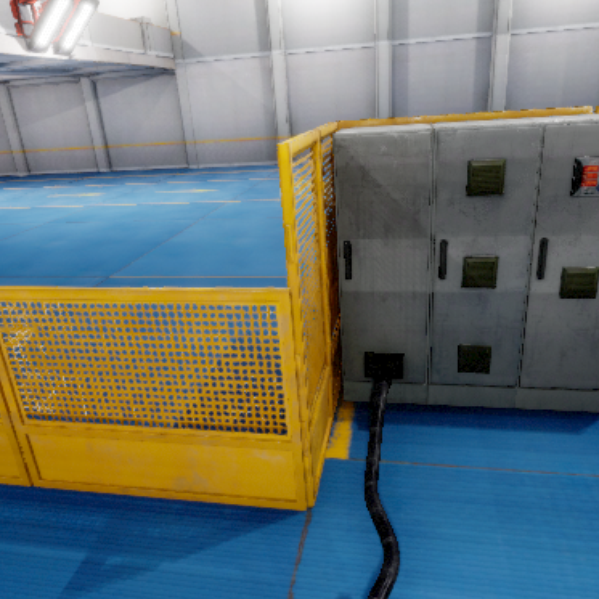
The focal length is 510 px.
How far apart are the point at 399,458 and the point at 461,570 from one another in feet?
3.17

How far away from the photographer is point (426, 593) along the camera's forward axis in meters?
2.69

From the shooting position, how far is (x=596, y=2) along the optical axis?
661 inches

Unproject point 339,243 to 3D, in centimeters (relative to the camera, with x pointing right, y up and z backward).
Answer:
(31, 43, -389)

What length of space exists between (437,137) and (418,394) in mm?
2047

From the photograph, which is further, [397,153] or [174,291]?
[397,153]

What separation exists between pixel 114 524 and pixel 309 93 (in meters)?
18.8

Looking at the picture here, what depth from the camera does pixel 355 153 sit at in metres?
3.62

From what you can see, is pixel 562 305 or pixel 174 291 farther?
pixel 562 305

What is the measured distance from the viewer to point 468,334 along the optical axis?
13.0 feet

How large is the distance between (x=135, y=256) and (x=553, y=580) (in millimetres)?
8124

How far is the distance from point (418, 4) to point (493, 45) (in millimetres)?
2985

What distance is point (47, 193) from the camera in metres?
17.4

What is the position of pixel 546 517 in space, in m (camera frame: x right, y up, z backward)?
(1.49, -1.32, -3.10)

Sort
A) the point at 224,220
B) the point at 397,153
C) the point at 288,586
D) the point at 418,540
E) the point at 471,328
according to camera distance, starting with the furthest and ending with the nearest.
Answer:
the point at 224,220 > the point at 471,328 > the point at 397,153 > the point at 418,540 > the point at 288,586

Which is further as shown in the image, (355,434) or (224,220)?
(224,220)

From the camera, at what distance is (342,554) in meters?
2.96

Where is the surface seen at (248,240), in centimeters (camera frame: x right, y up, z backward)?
(-97, 113, -977)

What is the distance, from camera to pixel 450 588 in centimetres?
271

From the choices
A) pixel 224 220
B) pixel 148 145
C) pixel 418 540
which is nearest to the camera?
pixel 418 540

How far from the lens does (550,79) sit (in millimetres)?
17851

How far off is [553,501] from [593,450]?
2.21 feet

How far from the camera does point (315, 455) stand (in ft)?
11.4
